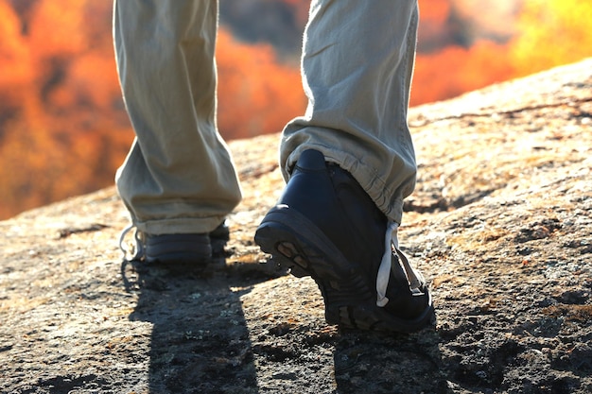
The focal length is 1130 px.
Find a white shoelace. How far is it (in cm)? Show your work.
Pixel: (388, 266)
Opposite edges: (388, 301), (391, 222)
Size in pixels = √((391 − 388)² + (301 − 222)²) = 79 px
Physical size ≈ 9.7 cm
Depth = focal length × physical size / size in pixels = 1130 × 9.7 / 79 = 138.7 cm
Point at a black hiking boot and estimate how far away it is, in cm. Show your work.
Pixel: (343, 248)
Opposite edges: (288, 182), (409, 330)
Size in pixels = √((409 − 288)² + (330 − 182)²) = 191 px
Physical size ≈ 22.7 cm
Depth = focal length × physical size / size in pixels = 1130 × 22.7 / 191 = 134.3 cm
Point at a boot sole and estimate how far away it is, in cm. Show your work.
Pixel: (330, 274)
Opposite edges: (264, 219), (415, 331)
Size in pixels = √((415 − 264)² + (331 − 219)²) = 188 px
Physical size ≈ 22.0 cm
Depth = focal length × physical size / size in pixels = 1130 × 22.0 / 188 = 132.2 cm
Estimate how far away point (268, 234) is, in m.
1.294
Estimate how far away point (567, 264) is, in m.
1.505
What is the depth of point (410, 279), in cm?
143.5
